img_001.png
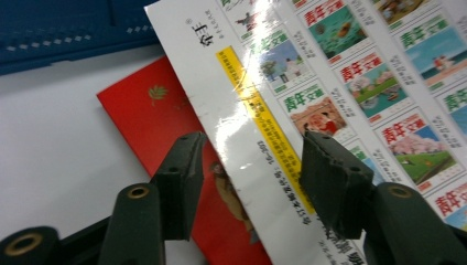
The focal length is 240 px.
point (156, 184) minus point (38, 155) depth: -6.3 cm
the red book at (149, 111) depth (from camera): 14.9 cm
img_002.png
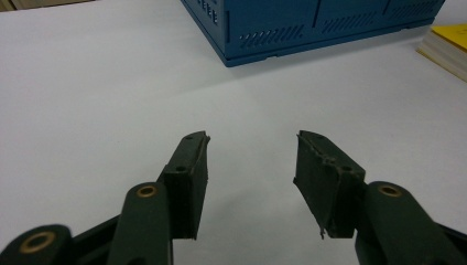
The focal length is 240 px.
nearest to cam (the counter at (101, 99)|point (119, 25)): The counter at (101, 99)
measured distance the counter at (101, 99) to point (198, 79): 7.6 cm
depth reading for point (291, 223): 11.8 cm
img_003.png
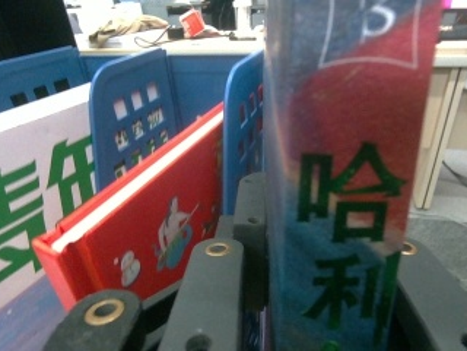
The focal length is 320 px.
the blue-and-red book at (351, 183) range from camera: 4.5 cm
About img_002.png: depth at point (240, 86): 19.3 cm
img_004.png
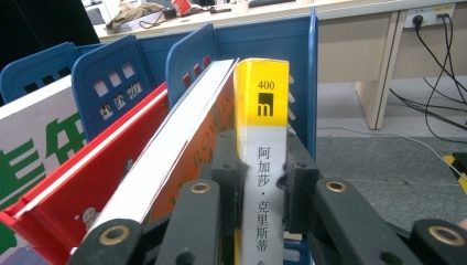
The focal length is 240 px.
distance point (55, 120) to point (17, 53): 131.6 cm
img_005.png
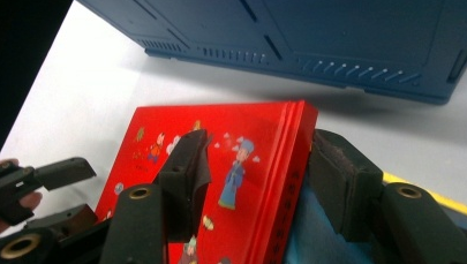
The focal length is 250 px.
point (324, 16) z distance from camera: 9.9 cm
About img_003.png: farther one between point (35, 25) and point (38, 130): Point (35, 25)
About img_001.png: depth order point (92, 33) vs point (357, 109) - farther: Point (92, 33)
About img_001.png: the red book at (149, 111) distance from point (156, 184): 8.9 cm
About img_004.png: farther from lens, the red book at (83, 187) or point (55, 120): Point (55, 120)
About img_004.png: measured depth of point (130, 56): 22.4 cm
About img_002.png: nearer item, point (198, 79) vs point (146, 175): Point (146, 175)
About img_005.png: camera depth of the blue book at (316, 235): 10.2 cm
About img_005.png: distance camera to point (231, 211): 10.9 cm
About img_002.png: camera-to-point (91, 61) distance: 21.8 cm
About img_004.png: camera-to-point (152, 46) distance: 23.2 cm
